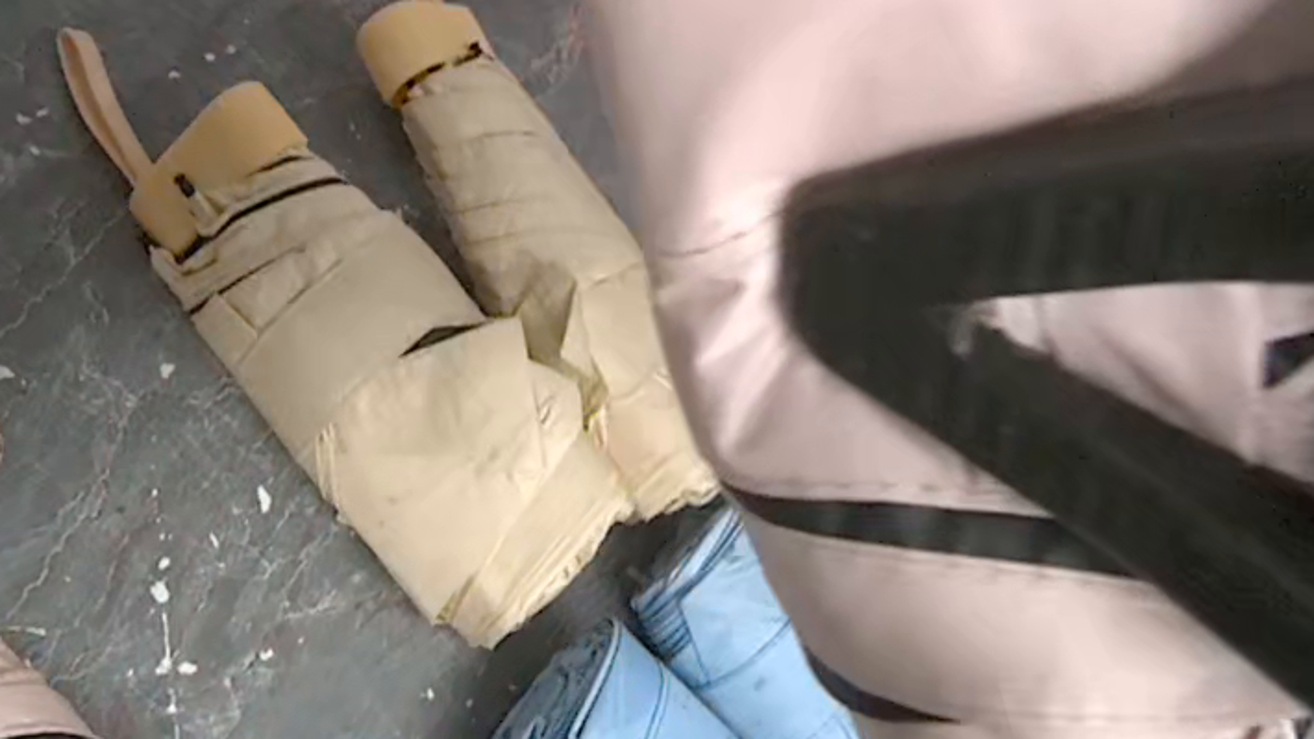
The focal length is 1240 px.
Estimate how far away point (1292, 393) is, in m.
0.10
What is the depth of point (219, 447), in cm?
36.4
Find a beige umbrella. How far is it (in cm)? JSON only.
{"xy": [552, 252], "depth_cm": 37.7}
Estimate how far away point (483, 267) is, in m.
0.38
